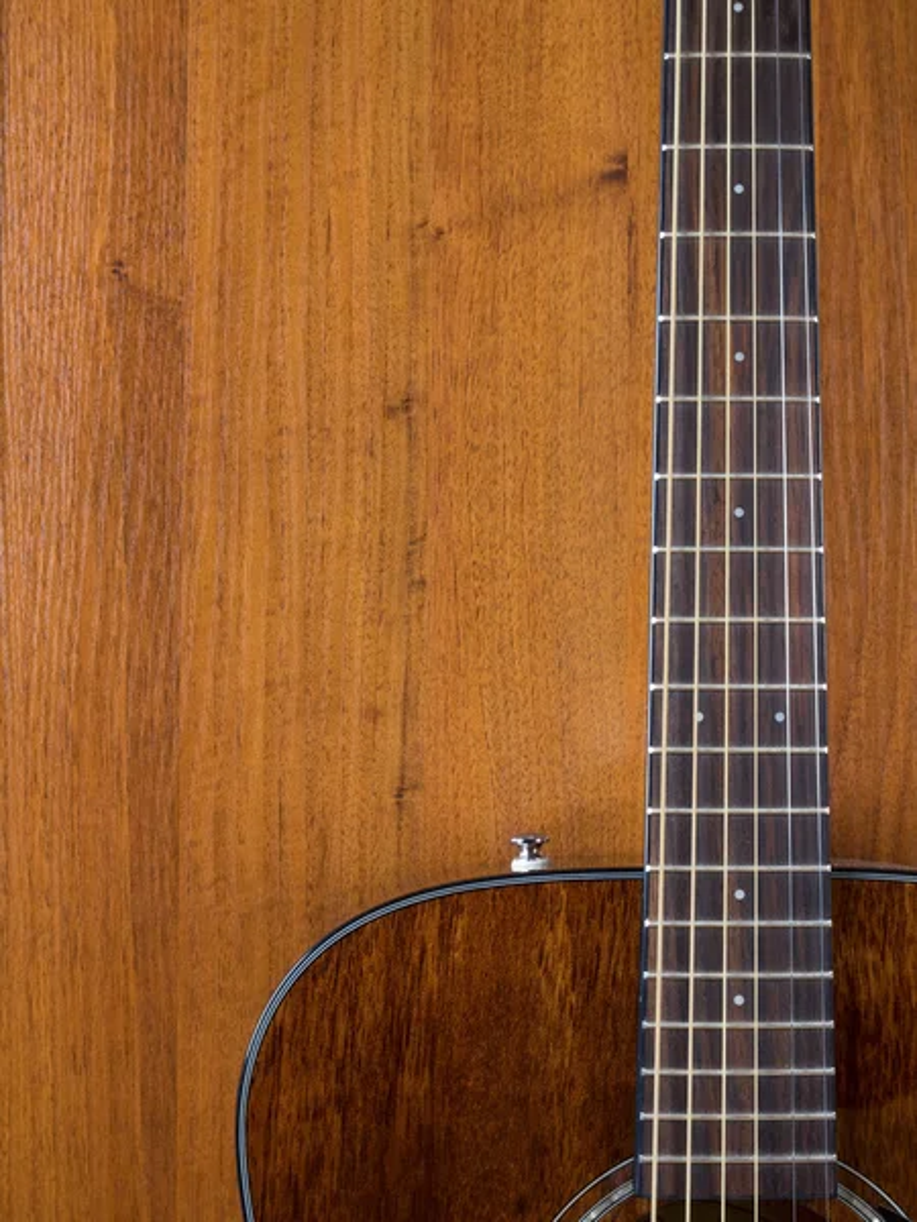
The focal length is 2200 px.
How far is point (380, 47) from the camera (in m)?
0.77
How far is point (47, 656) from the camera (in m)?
0.77
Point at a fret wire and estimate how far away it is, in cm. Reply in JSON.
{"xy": [744, 1072], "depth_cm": 64.7}
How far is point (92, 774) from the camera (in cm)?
76.6
